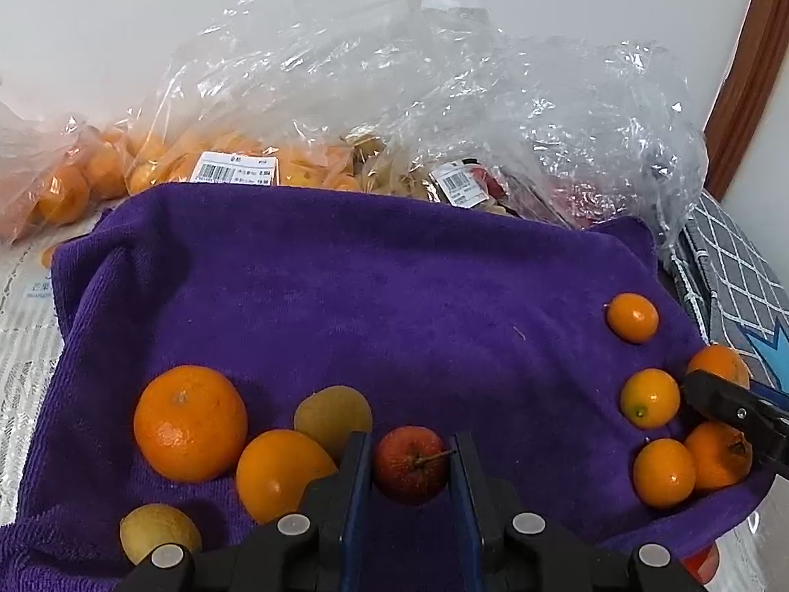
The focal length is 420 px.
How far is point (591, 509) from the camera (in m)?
0.157
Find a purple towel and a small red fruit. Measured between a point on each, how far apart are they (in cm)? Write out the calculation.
Purple towel: pixel (462, 319), depth ≈ 22.4 cm
Small red fruit: pixel (409, 457), depth ≈ 11.1 cm
Difference in the image plane ≈ 5.1 cm
Depth difference = 22.4 - 11.1 = 11.3 cm
Distance = sqrt(difference in the image plane^2 + depth difference^2) = sqrt(5.1^2 + 11.3^2) = 12.4 cm
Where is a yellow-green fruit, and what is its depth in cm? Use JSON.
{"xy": [149, 527], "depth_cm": 9.2}
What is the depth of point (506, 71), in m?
0.286
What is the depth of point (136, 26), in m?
0.206
